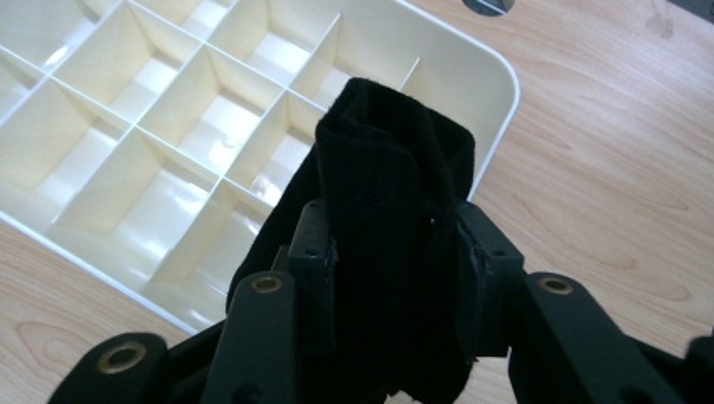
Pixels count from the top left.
pixel (159, 152) range from camera = 226 mm
pixel (522, 180) / the tray at (192, 127) distance = 235 mm
pixel (622, 248) to the cloth at (388, 219) dist = 257 mm
the cloth at (388, 219) camera distance = 79 mm
shallower of pixel (548, 266) and pixel (201, 170) = pixel (201, 170)
pixel (548, 266) / pixel (201, 170) distance = 233 mm
depth offset pixel (622, 248) relative to pixel (277, 317) = 197 mm
pixel (159, 152) to pixel (277, 317) dist = 205 mm
